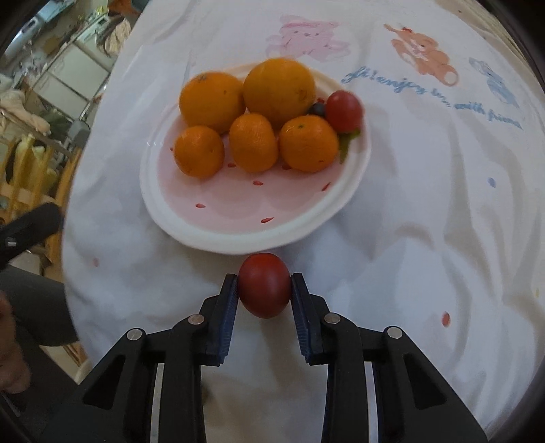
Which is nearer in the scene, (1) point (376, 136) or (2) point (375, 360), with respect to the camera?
(2) point (375, 360)

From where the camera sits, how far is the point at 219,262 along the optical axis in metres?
0.152

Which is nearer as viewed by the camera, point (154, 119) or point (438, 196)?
point (438, 196)

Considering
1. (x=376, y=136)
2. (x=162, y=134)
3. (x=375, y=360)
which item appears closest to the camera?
(x=375, y=360)

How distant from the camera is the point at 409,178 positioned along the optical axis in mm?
128

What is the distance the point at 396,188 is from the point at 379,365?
4.75 inches

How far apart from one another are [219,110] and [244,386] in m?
0.210

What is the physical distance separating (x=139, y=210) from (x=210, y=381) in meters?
0.164

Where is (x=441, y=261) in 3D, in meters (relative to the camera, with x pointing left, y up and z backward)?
(-0.128, -0.025, -0.110)

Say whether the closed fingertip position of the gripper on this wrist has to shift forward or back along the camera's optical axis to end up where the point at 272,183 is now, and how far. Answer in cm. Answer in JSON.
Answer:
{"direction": "forward", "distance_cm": 3.4}

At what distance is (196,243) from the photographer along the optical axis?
13.4 centimetres

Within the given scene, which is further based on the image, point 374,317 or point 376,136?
point 376,136

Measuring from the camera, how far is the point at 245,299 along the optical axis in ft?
0.353

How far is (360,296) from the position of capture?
0.123 meters

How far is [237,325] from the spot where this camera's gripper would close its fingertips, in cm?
3.9

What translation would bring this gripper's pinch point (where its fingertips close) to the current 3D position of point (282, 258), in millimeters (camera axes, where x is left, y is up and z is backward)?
(-11, 14, -15)

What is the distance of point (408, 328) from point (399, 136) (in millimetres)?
146

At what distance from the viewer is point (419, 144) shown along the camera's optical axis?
130 mm

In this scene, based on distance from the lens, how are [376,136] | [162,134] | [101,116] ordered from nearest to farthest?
[376,136] → [162,134] → [101,116]

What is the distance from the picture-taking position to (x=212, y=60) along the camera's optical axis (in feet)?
0.678

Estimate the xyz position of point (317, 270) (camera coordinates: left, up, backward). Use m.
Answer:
(-0.036, -0.029, -0.137)

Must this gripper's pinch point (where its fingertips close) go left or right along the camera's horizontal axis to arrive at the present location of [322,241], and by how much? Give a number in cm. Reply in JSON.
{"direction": "right", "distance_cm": 3.9}

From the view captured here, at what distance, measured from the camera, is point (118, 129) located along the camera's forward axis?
204 mm

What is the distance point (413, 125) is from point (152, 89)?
31.0 centimetres

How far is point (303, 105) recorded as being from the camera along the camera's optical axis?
0.142 meters

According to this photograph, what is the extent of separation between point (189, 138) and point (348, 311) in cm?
16.9

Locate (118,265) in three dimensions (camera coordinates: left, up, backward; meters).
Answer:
(0.145, -0.038, -0.169)
